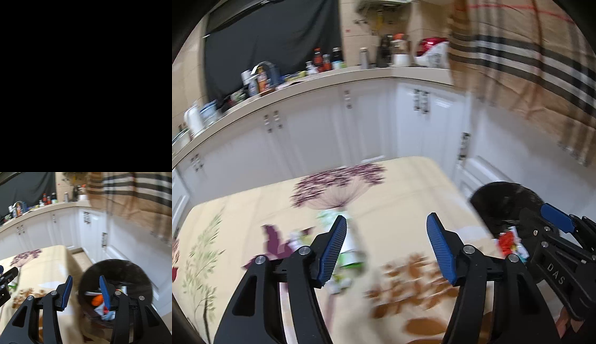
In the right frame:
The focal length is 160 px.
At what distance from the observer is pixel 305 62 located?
3.409 ft

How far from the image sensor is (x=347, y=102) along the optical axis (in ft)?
2.897

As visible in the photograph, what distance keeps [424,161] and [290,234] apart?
0.263 metres

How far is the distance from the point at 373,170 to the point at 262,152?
93.7 cm

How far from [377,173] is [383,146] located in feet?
3.007

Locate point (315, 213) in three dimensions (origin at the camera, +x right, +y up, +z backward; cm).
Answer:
(-10.5, -5.4, -22.2)

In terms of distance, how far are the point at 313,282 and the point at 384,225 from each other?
14.7 centimetres

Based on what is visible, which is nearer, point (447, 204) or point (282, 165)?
point (447, 204)

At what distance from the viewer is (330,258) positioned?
0.078m

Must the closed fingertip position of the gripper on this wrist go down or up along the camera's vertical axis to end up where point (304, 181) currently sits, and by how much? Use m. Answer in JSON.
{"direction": "up", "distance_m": 0.028}

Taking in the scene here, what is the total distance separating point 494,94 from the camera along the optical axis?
1.055 feet

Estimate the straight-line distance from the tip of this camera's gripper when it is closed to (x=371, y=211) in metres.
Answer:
0.093

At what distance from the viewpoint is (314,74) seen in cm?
110.7

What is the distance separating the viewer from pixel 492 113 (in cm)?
40.6

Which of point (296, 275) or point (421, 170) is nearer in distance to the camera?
point (296, 275)

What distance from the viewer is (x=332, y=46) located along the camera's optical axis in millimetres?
1039

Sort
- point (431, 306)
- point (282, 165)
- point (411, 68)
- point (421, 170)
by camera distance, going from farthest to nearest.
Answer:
1. point (282, 165)
2. point (411, 68)
3. point (421, 170)
4. point (431, 306)

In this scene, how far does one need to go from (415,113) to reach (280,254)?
862 millimetres

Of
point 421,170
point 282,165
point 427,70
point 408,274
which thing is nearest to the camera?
point 408,274

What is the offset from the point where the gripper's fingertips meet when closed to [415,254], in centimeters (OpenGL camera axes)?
(3.3, -5.2, -3.6)

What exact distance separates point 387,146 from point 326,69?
927 mm

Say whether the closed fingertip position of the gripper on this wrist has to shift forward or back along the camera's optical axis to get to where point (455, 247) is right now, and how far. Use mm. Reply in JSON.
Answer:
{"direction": "back", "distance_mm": 52}

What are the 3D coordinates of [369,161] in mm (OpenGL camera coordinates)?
(-123, 119, -1217)

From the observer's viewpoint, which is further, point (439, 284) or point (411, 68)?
point (411, 68)

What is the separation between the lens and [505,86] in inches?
10.78

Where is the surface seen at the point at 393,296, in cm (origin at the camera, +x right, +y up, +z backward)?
(0.7, -11.9, -13.0)

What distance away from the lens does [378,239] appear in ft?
0.610
